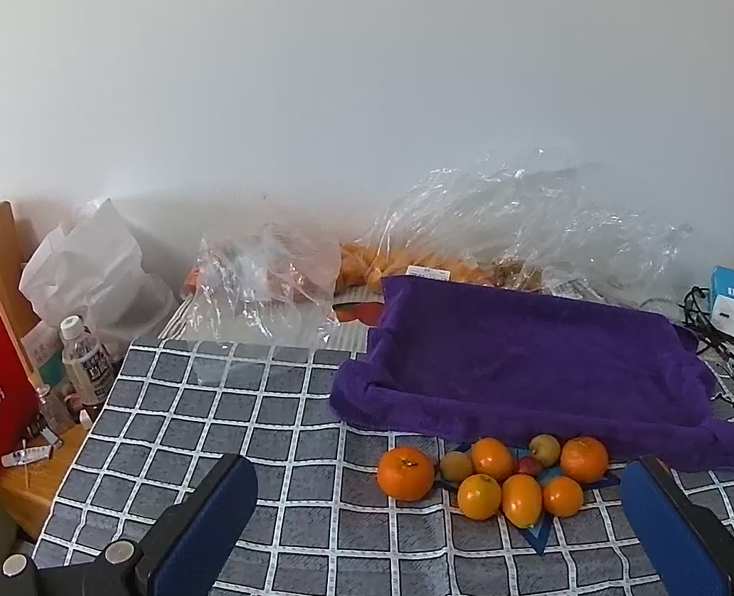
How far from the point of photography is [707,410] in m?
0.312

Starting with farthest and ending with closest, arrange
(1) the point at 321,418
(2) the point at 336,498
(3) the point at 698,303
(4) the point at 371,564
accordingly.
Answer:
(3) the point at 698,303 > (1) the point at 321,418 > (2) the point at 336,498 > (4) the point at 371,564

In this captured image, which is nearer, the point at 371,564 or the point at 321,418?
the point at 371,564

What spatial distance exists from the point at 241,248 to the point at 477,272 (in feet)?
0.975

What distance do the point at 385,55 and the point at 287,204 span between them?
0.254 metres

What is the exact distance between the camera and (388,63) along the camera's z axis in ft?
1.716

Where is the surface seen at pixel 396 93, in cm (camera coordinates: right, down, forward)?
(3.1, -27.5, 54.1)

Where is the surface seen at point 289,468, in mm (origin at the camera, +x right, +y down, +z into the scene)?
(-66, 135, 330)

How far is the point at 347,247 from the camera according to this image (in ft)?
1.978

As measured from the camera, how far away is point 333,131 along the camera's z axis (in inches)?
22.64

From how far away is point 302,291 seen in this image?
1.585ft

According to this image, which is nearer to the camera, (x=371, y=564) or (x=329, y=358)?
(x=371, y=564)

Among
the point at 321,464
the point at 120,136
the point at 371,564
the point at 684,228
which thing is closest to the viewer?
the point at 371,564

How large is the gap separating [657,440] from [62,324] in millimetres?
662

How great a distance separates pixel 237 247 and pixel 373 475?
0.318 m

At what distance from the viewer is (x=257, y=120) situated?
577 mm

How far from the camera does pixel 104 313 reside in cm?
54.8

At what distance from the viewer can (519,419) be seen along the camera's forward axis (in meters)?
0.330

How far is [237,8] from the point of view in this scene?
0.499 m

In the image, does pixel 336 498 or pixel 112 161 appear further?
pixel 112 161

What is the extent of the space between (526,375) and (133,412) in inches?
15.63

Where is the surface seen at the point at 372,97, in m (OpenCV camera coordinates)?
(-0.001, -0.271, 0.547)

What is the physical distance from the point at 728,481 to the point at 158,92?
2.828ft
